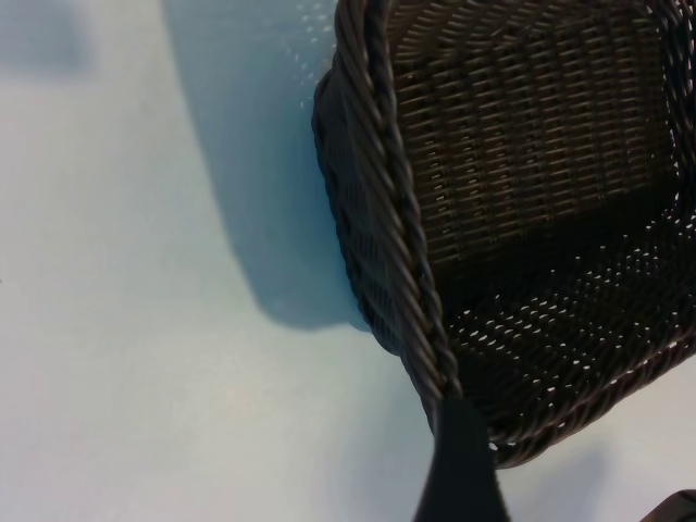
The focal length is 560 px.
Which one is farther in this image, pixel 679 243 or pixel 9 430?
pixel 679 243

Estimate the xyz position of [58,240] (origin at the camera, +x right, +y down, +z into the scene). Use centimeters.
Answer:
(-13.0, -0.3, 24.8)

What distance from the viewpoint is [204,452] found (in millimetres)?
301

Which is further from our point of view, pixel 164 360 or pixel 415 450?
pixel 415 450

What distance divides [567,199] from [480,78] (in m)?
0.11

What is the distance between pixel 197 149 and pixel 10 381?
0.13m

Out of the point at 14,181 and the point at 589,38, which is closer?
the point at 14,181

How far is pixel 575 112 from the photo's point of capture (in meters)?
0.37

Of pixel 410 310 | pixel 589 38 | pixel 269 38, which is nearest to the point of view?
pixel 410 310

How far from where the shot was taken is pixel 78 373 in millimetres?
262

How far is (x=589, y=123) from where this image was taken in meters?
0.38

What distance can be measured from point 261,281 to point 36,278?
104mm

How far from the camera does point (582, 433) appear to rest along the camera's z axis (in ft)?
1.47

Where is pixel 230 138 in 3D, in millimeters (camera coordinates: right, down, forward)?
(-62, -54, 279)

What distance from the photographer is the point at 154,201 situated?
0.872 ft

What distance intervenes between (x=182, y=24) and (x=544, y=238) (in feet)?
0.82

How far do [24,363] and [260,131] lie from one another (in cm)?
15.1

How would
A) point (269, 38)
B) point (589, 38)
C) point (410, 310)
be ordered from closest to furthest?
point (410, 310)
point (269, 38)
point (589, 38)

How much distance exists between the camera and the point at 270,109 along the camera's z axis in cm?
28.7

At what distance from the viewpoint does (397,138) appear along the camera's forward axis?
208 mm

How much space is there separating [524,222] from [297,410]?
0.601 ft

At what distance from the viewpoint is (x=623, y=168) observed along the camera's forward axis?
1.294 ft

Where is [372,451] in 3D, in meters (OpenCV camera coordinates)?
(0.011, 0.129, 0.356)
